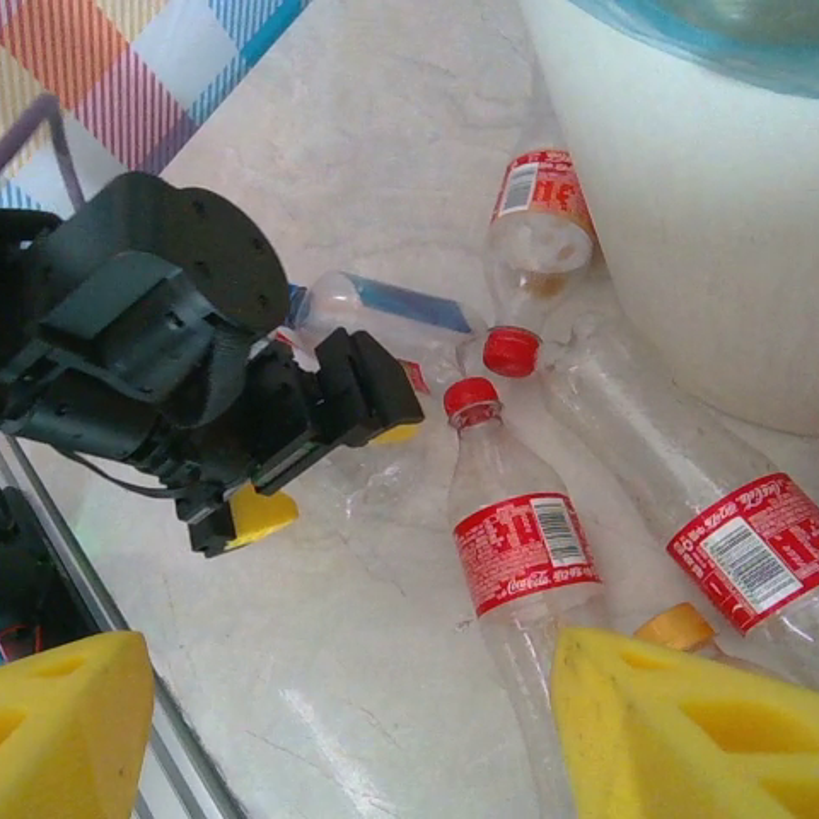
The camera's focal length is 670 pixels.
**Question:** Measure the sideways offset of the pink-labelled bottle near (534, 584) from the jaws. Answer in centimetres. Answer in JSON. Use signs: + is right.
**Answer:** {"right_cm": 8.6}

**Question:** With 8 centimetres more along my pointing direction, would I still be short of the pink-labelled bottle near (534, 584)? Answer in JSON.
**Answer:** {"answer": true}

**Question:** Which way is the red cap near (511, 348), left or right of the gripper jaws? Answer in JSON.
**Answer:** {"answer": "right"}

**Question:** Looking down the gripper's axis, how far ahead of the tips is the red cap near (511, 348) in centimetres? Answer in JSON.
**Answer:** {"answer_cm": 28.3}

